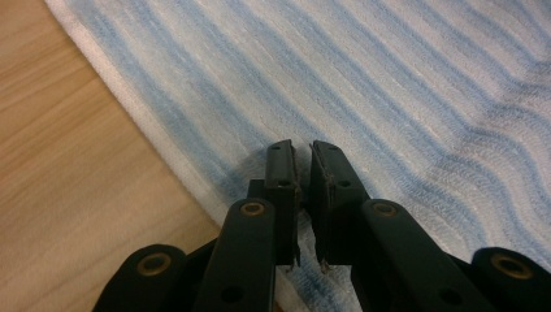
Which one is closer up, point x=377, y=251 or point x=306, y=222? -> I'd say point x=377, y=251.
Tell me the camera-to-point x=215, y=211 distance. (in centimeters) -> Around 10.9 cm.
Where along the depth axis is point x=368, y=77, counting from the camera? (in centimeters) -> 13.2 cm from the camera.
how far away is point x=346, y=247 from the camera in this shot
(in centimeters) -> It's 7.7 cm away.
